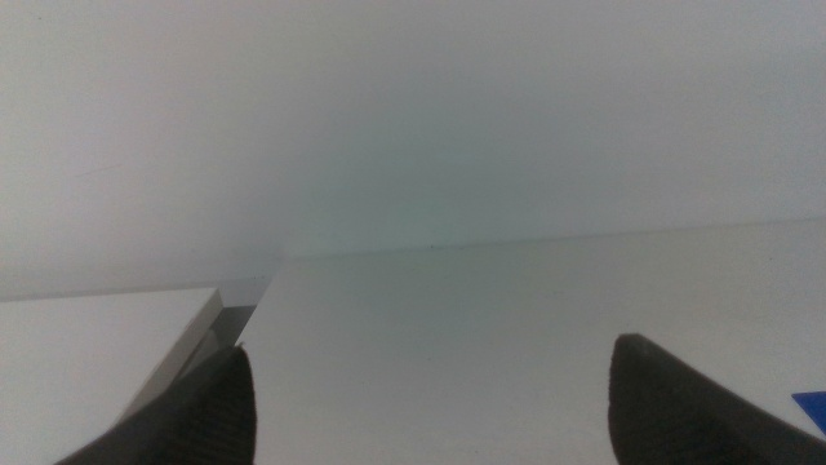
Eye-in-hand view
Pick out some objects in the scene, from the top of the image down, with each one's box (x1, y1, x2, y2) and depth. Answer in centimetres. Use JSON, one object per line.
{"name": "white cabinet", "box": [240, 221, 826, 465], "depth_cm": 46.4}
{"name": "white cabinet", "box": [0, 288, 222, 465], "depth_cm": 50.6}

